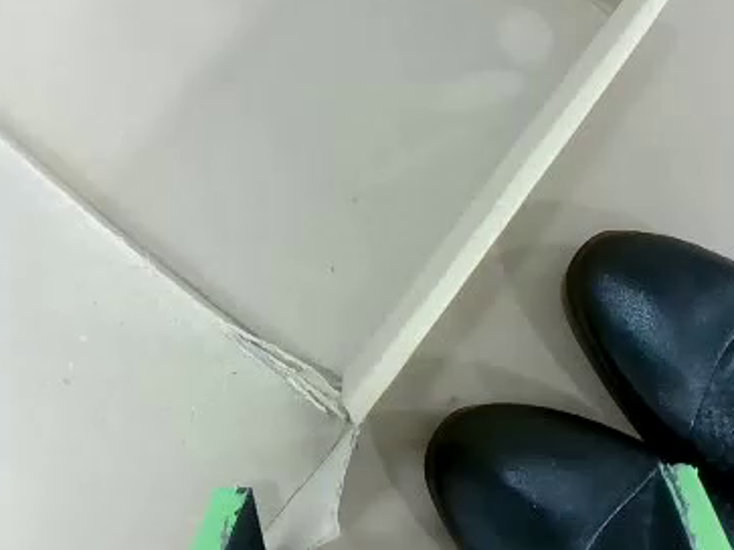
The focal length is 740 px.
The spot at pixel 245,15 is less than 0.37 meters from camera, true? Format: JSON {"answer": true}
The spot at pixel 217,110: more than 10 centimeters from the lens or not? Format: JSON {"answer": true}
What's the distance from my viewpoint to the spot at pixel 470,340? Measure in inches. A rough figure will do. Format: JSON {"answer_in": 10}
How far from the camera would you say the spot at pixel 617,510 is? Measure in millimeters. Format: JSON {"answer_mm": 218}
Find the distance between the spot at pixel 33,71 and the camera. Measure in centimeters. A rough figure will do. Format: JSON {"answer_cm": 28}
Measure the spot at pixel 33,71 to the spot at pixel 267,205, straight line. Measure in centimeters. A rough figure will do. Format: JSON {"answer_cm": 12}
